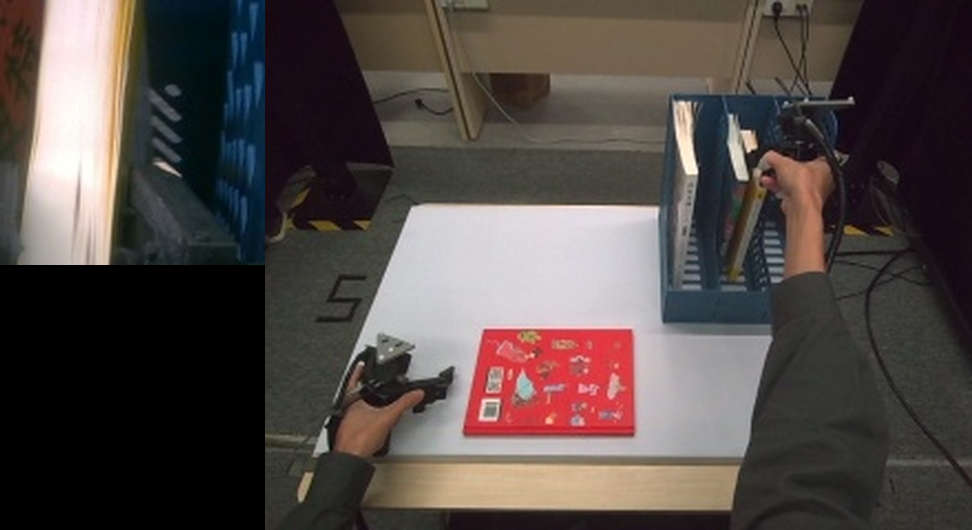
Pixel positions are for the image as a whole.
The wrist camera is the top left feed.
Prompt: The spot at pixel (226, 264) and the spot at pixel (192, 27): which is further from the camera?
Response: the spot at pixel (192, 27)

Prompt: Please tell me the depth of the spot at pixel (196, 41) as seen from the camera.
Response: 0.196m

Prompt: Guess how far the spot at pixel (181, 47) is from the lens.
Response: 0.200m

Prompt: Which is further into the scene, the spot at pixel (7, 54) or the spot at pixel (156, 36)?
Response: the spot at pixel (156, 36)

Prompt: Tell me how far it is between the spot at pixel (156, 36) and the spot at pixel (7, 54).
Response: 0.084m

